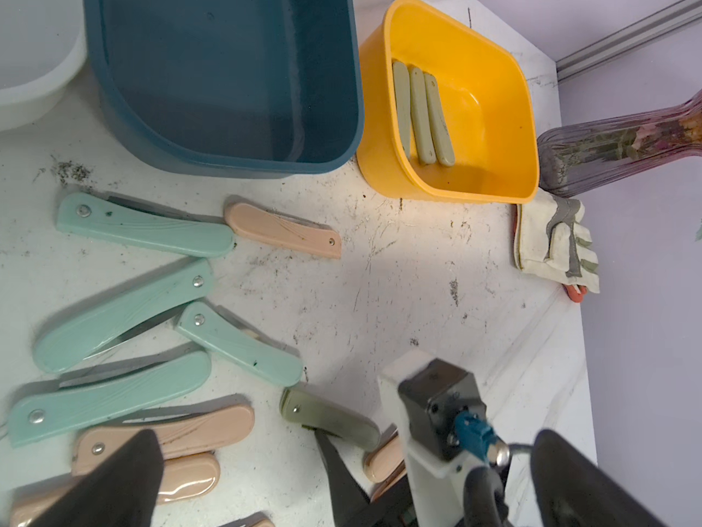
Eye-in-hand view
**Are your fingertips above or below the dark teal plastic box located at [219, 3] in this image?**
In the image, the fingertips are below the dark teal plastic box located at [219, 3].

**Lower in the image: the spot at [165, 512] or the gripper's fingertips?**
The spot at [165, 512] is lower in the image.

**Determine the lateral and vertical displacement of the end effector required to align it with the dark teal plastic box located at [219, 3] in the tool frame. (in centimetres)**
In the gripper frame, pointing the fingers straight at the dark teal plastic box located at [219, 3] calls for a shift of 9.8 cm left and 11.4 cm up.

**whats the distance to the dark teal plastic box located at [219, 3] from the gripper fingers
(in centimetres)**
From the end effector fingertips to the dark teal plastic box located at [219, 3] it is 29.8 cm.

